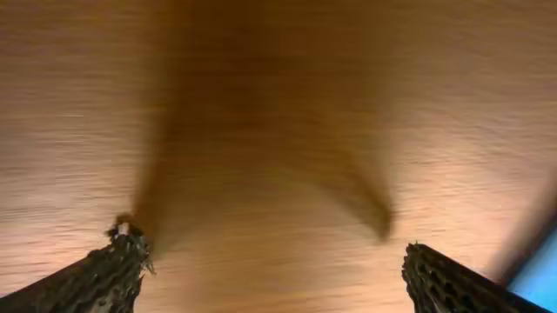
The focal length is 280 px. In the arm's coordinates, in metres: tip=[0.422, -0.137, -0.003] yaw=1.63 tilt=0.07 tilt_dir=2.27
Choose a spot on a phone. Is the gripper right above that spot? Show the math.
Phone: at (541, 278)
Spot straight below the gripper: (275, 238)
Offset right in the picture ≈ 0.111 m
Offset up in the picture ≈ -0.023 m
Picture right, in the arm's axes = (cos(yaw), sin(yaw)) = (cos(1.63), sin(1.63)) = (-0.059, 0.998)
Picture up, in the arm's axes = (-sin(yaw), cos(yaw)) = (-0.998, -0.059)
Move = offset right × picture right + offset up × picture up = 0.111 × (-0.059, 0.998) + (-0.023) × (-0.998, -0.059) = (0.016, 0.112) m
Goal = tip + move = (0.422, -0.137) + (0.016, 0.112) = (0.438, -0.025) m
Distance to move = √(0.016² + 0.112²) = 0.113 m
Lined up (within 0.02 m)? 0.113 ≥ 0.02, so no
